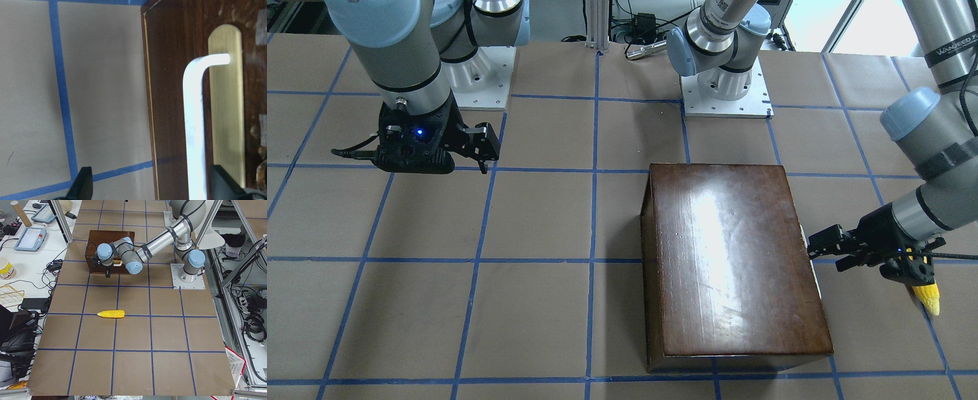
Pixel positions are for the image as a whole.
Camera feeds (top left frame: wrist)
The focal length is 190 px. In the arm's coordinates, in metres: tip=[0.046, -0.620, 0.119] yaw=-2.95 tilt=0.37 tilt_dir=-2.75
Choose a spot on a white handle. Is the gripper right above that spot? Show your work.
White handle: at (194, 124)
Spot straight below the gripper: (112, 138)
Gap right in the image ≈ 0.016 m
Gap up in the image ≈ 0.042 m
Image right, in the arm's axes = (cos(yaw), sin(yaw)) = (cos(-2.95), sin(-2.95)) = (-0.982, -0.190)
Image up, in the arm's axes = (-sin(yaw), cos(yaw)) = (0.190, -0.982)
Move = gap right * image right + gap up * image up = 0.016 * (-0.982, -0.190) + 0.042 * (0.190, -0.982) = (-0.008, -0.044) m
Goal = tip + move = (0.046, -0.620) + (-0.008, -0.044) = (0.038, -0.664) m
Distance to move = sqrt((-0.008)^2 + (-0.044)^2) = 0.045 m
Lined up (within 0.02 m)? 0.045 >= 0.02, so no
